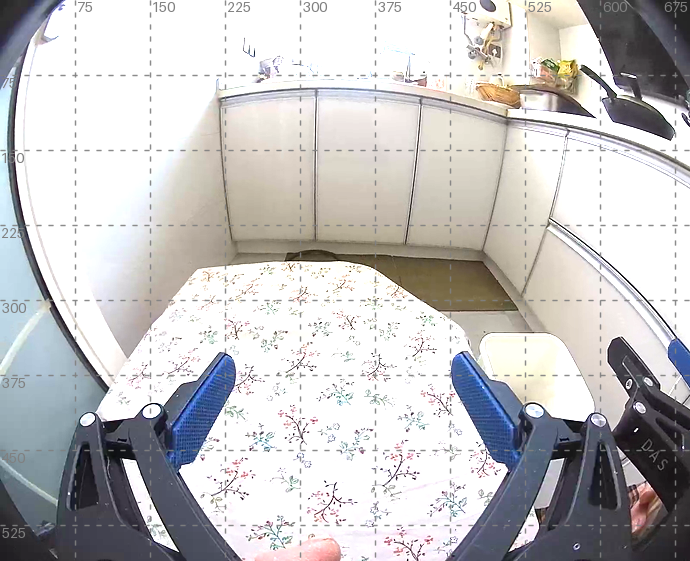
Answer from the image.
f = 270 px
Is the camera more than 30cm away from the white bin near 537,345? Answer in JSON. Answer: {"estimate": true}
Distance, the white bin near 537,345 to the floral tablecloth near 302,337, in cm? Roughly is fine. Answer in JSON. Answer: {"estimate_cm": 48}
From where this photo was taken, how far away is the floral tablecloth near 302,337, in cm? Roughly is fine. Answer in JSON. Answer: {"estimate_cm": 44}
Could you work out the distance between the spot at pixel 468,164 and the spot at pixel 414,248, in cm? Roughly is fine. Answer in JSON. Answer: {"estimate_cm": 47}
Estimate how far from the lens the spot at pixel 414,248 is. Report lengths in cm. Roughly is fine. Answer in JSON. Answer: {"estimate_cm": 121}
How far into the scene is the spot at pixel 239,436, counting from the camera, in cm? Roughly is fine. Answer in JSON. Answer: {"estimate_cm": 28}
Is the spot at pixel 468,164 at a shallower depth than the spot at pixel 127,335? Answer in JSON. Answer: {"estimate": false}
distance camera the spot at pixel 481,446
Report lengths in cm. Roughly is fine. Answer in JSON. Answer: {"estimate_cm": 27}
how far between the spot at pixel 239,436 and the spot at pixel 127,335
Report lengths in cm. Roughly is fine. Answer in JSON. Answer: {"estimate_cm": 45}
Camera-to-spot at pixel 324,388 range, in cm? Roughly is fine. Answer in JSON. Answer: {"estimate_cm": 36}
